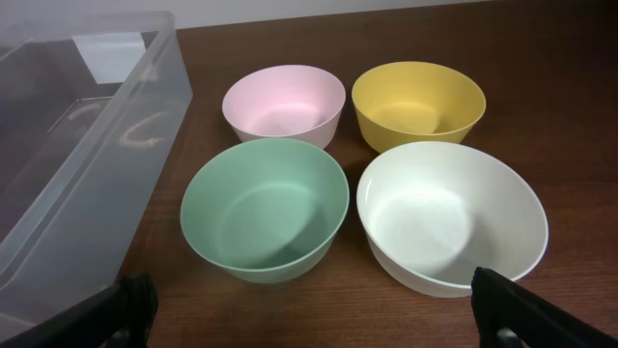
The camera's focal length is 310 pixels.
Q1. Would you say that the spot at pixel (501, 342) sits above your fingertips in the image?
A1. no

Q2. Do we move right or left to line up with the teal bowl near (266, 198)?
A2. left

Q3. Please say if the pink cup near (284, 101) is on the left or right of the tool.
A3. left

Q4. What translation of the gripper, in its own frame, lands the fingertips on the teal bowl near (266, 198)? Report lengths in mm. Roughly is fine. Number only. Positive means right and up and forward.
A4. -36, -64, 170

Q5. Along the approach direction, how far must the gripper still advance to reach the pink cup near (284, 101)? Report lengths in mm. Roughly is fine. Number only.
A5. 293

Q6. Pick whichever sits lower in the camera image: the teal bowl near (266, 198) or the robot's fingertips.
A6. the robot's fingertips

